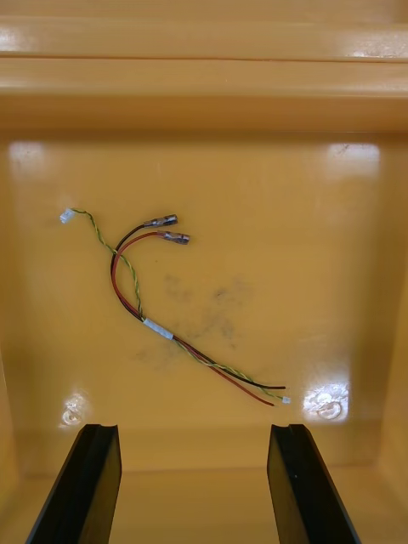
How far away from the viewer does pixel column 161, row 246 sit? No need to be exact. Its depth is about 23 cm.
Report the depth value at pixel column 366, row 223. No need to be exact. Roughly 23 cm.
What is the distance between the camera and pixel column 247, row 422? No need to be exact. 27 cm, roughly.
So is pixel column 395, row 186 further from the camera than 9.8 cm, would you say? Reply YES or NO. YES
